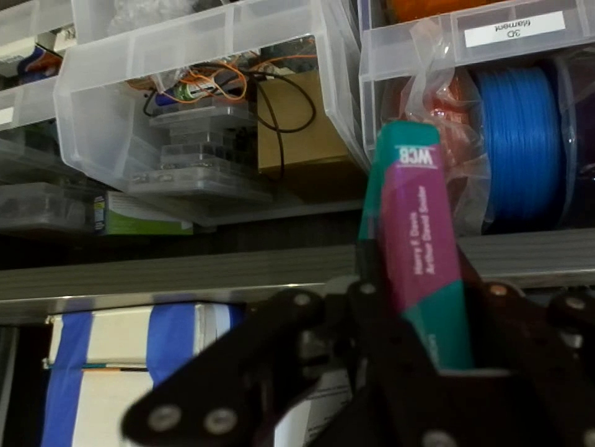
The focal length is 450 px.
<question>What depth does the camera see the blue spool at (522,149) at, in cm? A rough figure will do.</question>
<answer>42 cm</answer>
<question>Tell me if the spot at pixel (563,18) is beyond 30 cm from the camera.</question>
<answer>yes</answer>
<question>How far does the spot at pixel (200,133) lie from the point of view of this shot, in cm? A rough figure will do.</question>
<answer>55 cm</answer>
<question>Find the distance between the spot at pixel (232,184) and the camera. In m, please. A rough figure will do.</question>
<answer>0.54 m</answer>
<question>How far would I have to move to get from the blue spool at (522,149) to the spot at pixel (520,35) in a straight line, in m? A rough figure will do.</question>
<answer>0.10 m</answer>
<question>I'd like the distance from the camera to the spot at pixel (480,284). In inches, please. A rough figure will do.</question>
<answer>5 in</answer>
